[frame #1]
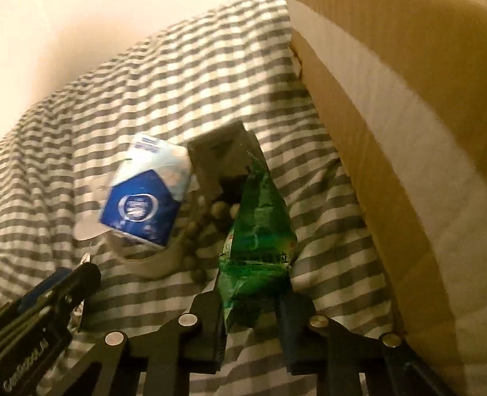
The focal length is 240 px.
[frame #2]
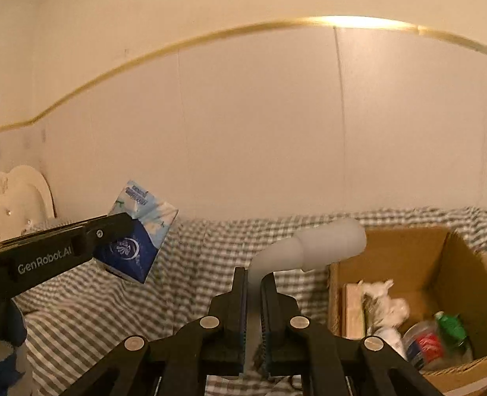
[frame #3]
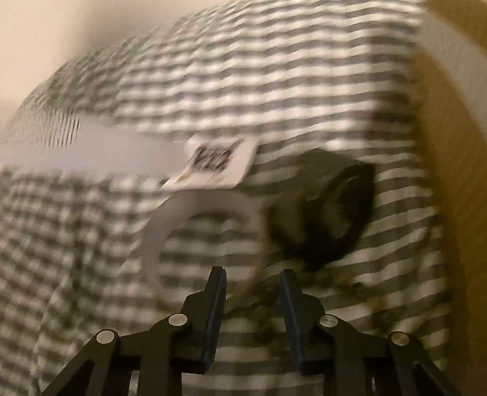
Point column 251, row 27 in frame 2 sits 47.4 cm from the camera.
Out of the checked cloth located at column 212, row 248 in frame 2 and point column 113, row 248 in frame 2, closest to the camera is point column 113, row 248 in frame 2.
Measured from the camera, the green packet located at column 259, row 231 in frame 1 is 9.9 cm away.
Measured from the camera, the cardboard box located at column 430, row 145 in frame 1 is 4.4 cm away.
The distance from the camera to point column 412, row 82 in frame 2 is 40.2 cm.
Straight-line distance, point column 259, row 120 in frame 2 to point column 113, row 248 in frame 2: 45.2 cm.
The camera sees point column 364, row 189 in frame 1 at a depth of 10.8 cm.
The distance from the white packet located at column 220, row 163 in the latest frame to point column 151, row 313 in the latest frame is 11.4 cm.
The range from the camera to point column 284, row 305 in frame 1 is 8.5 cm.
